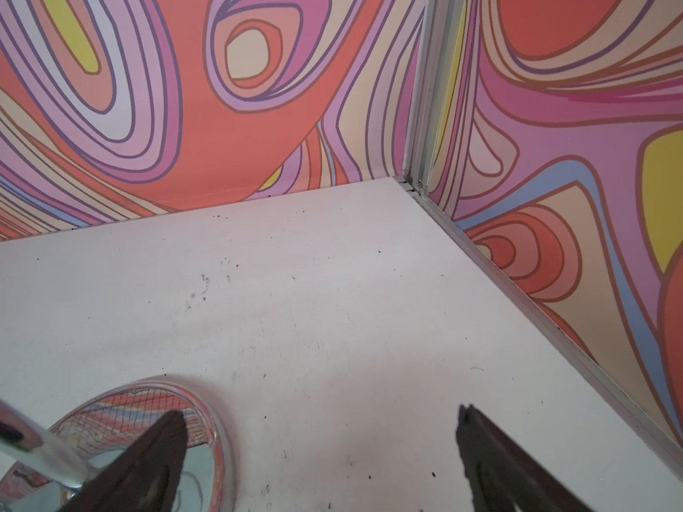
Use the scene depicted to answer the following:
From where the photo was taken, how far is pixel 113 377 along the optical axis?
241 mm

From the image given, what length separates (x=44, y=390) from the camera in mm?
230

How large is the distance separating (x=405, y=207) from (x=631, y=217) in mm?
231

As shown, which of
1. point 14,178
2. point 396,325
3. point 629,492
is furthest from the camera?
point 14,178

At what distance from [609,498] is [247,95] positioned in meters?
0.508

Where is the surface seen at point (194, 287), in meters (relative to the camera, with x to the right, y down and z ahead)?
(-0.164, 0.033, 0.320)

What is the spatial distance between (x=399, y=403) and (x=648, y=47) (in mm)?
302

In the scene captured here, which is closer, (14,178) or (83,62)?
(83,62)

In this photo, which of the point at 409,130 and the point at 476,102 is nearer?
the point at 476,102

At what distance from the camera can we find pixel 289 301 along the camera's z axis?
1.008 feet

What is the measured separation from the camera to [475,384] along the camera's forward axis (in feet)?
0.811

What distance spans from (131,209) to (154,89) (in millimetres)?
177

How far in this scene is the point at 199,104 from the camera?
15.84 inches

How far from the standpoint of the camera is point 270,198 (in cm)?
46.1

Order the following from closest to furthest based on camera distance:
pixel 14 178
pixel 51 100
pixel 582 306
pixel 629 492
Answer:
pixel 629 492
pixel 582 306
pixel 51 100
pixel 14 178

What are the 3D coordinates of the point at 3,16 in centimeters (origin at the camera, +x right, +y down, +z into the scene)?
(-37.3, -25.0, 30.0)

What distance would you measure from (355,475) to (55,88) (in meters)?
0.516

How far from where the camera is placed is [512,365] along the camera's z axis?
0.855ft

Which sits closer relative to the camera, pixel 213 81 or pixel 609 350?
pixel 609 350

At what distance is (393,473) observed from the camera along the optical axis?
0.200 meters

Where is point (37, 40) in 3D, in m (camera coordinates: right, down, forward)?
(-0.353, -0.235, 0.318)

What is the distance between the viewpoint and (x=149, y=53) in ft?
1.171

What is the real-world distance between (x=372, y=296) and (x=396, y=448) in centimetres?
13.3
